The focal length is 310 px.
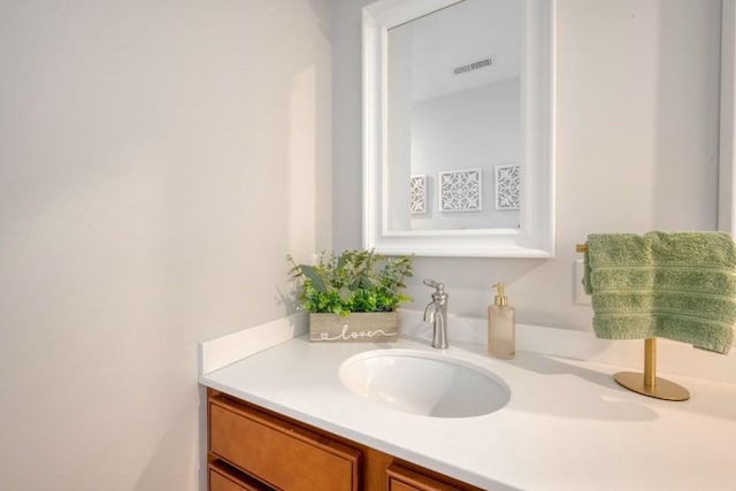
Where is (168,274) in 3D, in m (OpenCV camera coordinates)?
(-0.44, 0.06, 0.70)

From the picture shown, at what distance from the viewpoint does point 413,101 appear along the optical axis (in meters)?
1.04

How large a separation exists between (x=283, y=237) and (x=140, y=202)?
40cm

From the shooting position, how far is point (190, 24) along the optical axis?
0.74 meters

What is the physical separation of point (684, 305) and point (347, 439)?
68 centimetres

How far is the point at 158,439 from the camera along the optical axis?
26.8 inches

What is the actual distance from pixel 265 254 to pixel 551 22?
0.99 metres

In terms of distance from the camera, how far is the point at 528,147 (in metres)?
0.85

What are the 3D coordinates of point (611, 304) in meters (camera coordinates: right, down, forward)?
(0.48, 0.12, 0.62)

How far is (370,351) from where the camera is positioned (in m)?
0.89

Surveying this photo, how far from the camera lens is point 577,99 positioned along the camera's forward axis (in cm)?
80

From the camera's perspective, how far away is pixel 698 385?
0.66 m

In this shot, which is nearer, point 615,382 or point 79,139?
point 79,139

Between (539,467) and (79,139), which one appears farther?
(79,139)

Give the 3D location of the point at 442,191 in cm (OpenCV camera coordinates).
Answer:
(23, -17, 99)

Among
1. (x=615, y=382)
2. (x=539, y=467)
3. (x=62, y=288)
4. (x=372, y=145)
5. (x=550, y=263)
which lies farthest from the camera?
(x=372, y=145)

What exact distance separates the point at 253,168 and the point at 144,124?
28cm

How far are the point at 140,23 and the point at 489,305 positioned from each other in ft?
3.54

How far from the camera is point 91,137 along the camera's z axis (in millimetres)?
581

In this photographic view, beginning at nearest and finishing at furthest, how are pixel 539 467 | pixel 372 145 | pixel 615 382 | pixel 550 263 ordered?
pixel 539 467 < pixel 615 382 < pixel 550 263 < pixel 372 145

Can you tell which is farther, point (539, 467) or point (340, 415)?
point (340, 415)

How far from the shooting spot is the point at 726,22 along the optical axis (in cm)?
65

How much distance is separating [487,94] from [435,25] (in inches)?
11.9
